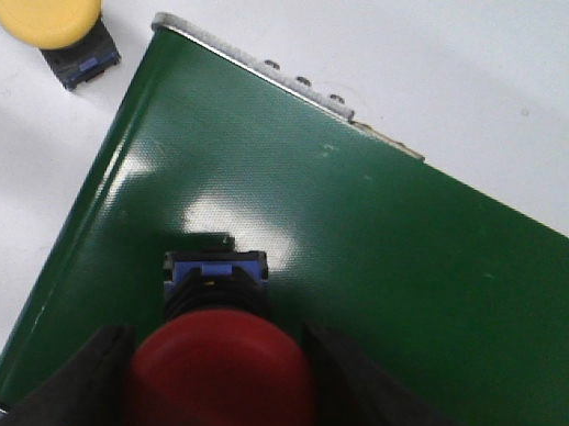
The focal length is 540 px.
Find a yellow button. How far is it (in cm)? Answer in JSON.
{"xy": [49, 24], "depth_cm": 18.4}
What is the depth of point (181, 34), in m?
0.193
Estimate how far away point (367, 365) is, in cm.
10.3
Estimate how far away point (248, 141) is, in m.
0.199
